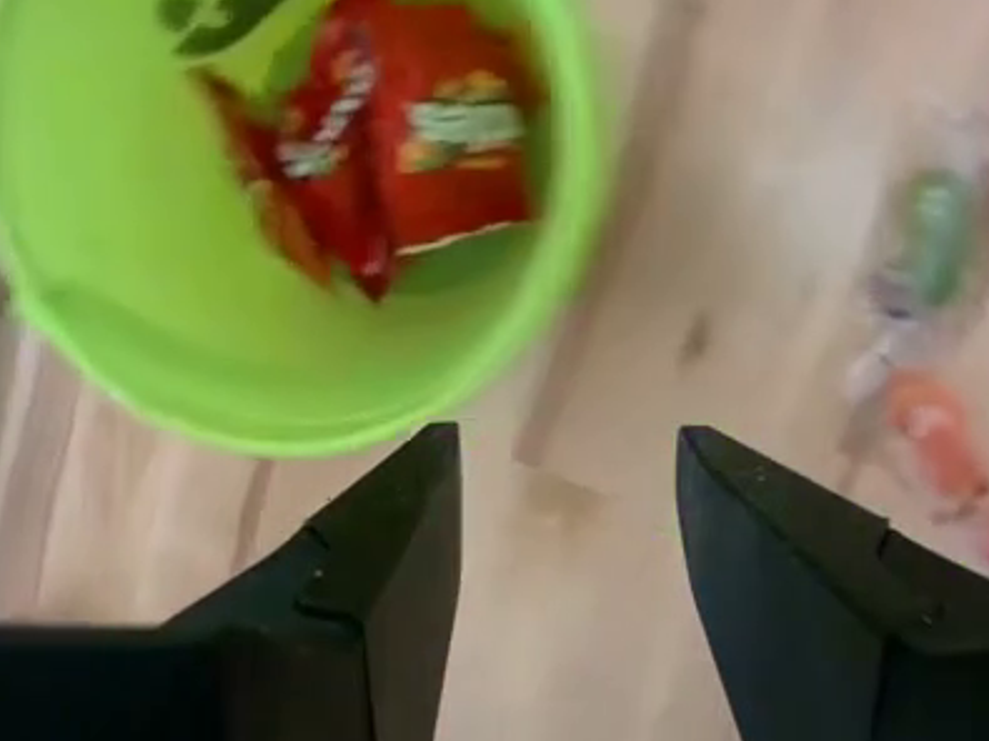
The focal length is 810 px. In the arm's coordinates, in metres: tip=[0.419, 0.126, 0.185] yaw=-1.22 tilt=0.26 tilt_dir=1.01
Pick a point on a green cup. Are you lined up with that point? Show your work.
Green cup: at (141, 336)
Spot straight below the gripper: (613, 297)
Error right in the image ≈ -0.121 m
Error up in the image ≈ 0.000 m
Image right, in the arm's axes = (cos(yaw), sin(yaw)) = (cos(-1.22), sin(-1.22)) = (0.344, -0.939)
Image up, in the arm's axes = (-sin(yaw), cos(yaw)) = (0.939, 0.344)
Move = error right × image right + error up × image up = -0.121 × (0.344, -0.939) + 0.000 × (0.939, 0.344) = (-0.042, 0.114) m
New position = tip + move = (0.419, 0.126) + (-0.042, 0.114) = (0.377, 0.240) m
Distance to move = √((-0.042)² + 0.114²) = 0.121 m
Lined up (within 0.02 m)? 0.121 ≥ 0.02, so no
